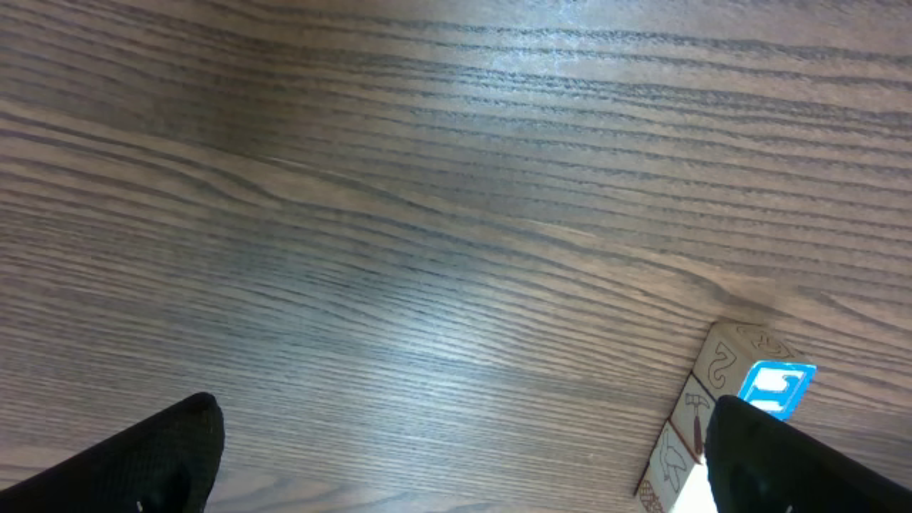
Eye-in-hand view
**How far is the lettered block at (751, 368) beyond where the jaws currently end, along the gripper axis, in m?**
0.08m.

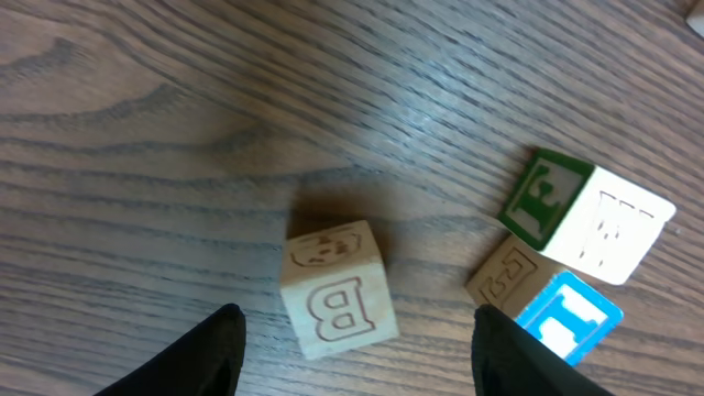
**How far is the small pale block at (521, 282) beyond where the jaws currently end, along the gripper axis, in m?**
0.02m.

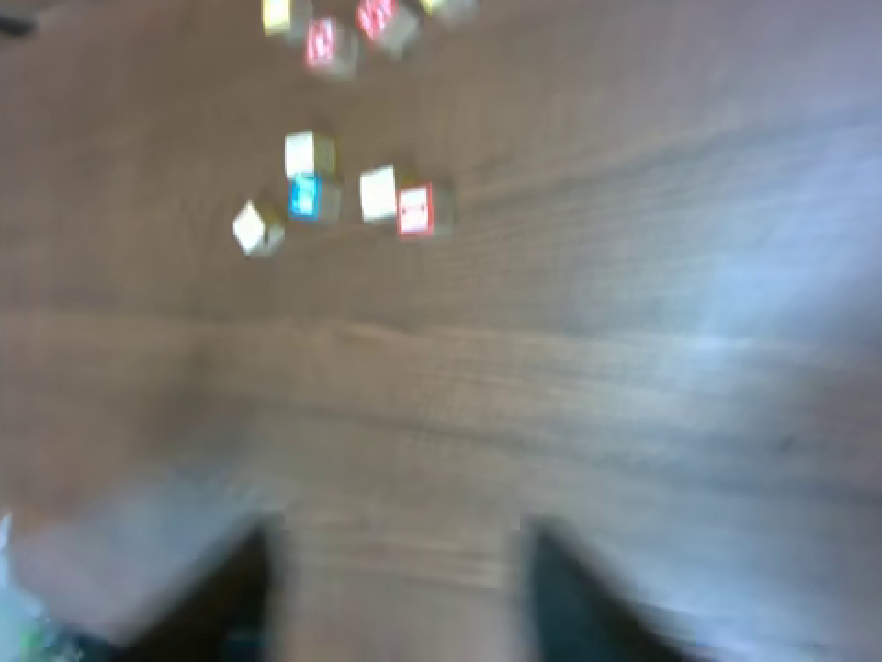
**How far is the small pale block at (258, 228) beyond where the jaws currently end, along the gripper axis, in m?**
0.43m.

